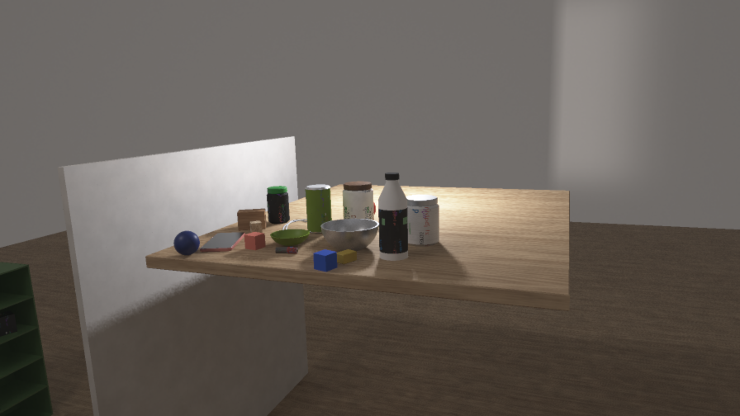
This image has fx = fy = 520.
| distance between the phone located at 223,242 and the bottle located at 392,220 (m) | 0.45 |
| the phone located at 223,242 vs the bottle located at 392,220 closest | bottle |
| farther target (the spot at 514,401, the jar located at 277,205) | spot at 514,401 |
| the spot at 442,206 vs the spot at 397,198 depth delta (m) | 0.58 |
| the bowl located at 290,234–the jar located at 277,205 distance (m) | 0.19 |
